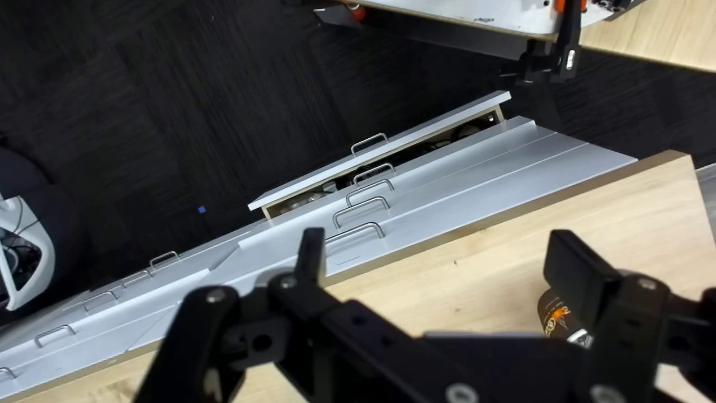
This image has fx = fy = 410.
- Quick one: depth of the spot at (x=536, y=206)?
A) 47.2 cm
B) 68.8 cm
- A
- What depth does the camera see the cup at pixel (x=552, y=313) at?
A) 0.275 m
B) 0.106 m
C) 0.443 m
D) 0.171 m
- C
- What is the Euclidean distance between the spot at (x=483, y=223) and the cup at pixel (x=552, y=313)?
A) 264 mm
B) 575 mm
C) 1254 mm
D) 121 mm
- D
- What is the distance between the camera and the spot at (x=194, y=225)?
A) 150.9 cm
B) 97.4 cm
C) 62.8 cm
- A
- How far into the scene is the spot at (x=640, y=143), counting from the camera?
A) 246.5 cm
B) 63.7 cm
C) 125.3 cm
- C
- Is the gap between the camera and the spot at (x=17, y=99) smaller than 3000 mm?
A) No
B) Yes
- B
